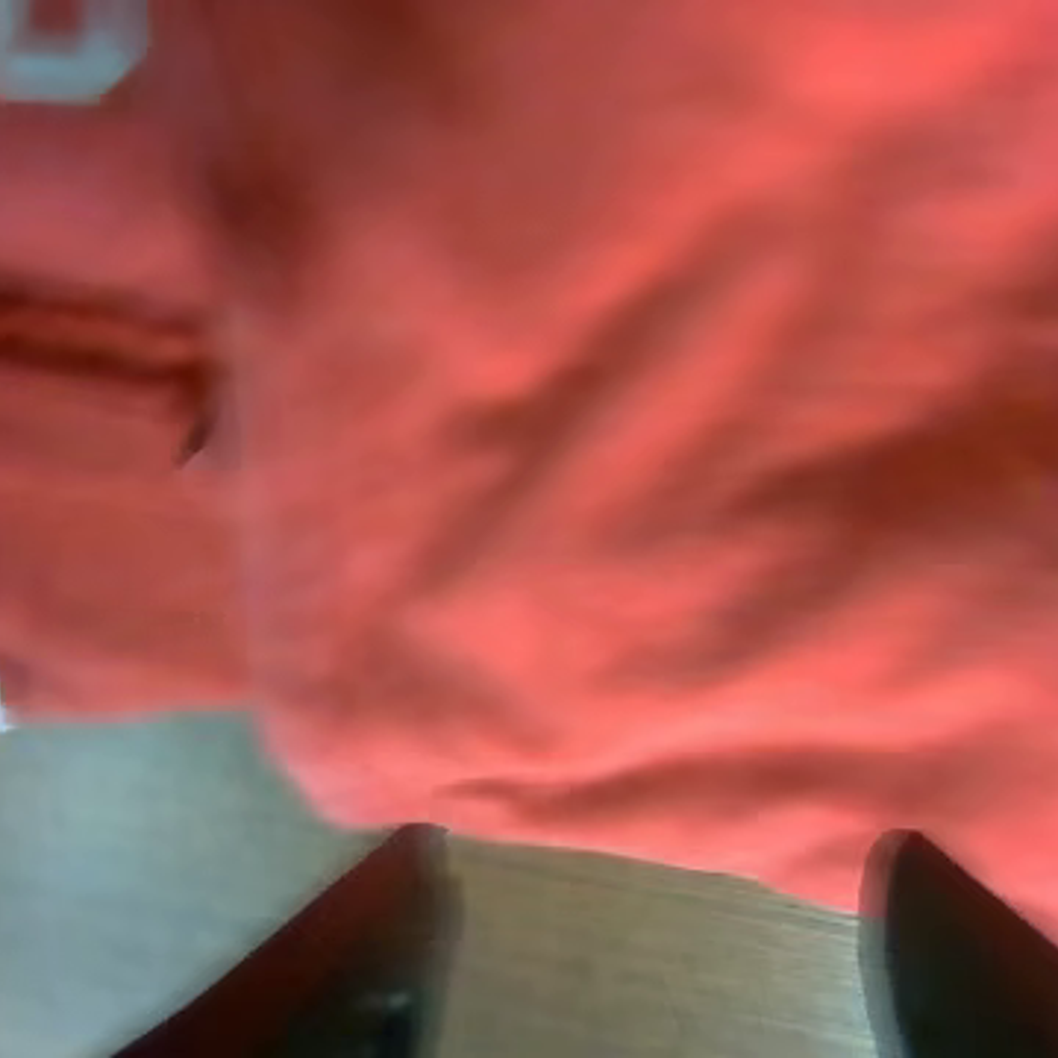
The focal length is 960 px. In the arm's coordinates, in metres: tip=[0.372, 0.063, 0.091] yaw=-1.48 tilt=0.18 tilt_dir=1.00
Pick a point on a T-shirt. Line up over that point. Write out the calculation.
T-shirt: pixel (601, 395)
Where the gripper would land: (723, 576)
Gap right in the image ≈ -0.023 m
Gap up in the image ≈ 0.031 m
Image right, in the arm's axes = (cos(yaw), sin(yaw)) = (cos(-1.48), sin(-1.48)) = (0.091, -0.996)
Image up, in the arm's axes = (-sin(yaw), cos(yaw)) = (0.996, 0.091)
Move = gap right × image right + gap up × image up = -0.023 × (0.091, -0.996) + 0.031 × (0.996, 0.091) = (0.029, 0.026) m
Target = tip + move = (0.372, 0.063) + (0.029, 0.026) = (0.401, 0.089) m
Distance to move = √(0.029² + 0.026²) = 0.039 m
Already lined up (within 0.02 m)? 0.039 ≥ 0.02, so no
